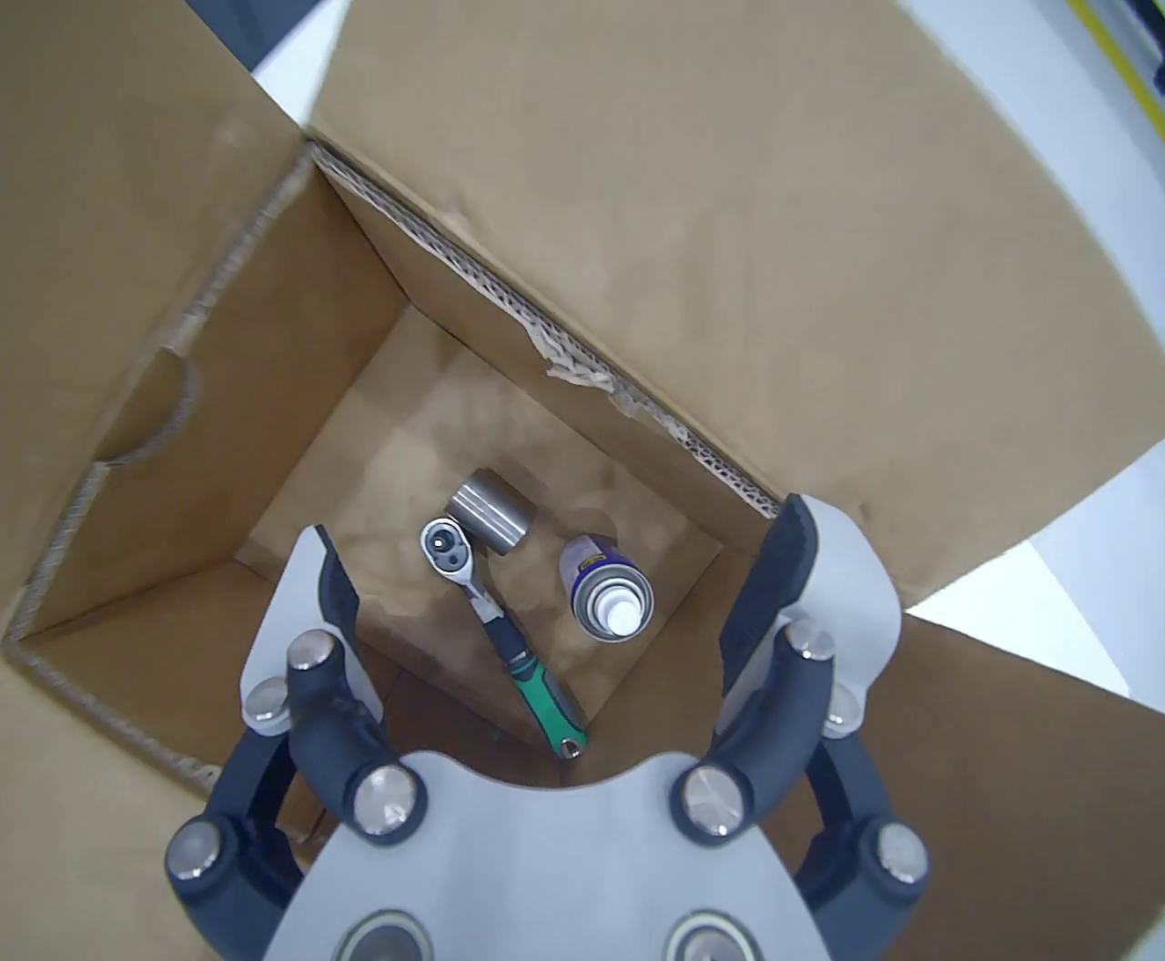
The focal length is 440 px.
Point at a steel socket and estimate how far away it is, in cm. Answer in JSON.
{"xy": [491, 512], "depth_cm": 28.2}
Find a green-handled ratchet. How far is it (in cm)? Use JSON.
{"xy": [495, 620], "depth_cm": 30.5}
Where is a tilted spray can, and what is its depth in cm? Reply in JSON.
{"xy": [610, 590], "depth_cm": 22.1}
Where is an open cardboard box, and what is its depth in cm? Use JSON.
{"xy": [728, 273], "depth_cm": 14.2}
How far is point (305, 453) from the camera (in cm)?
29.4
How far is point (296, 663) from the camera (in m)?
0.075
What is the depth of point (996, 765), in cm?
12.3
